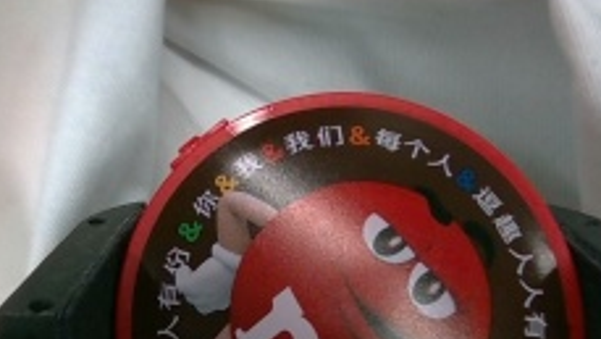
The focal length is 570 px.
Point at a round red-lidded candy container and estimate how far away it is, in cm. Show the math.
Position in the image: (350, 335)
Endpoints: (122, 303), (578, 303)
Size in the image = 578 - 122 = 456 px
Real size ≈ 5.5 cm
Distance from the camera = focal length * real size / size in the image = 570 * 5.5 / 456 = 6.9 cm
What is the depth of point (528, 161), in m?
0.13
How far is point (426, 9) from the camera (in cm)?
11.8
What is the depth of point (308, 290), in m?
0.07
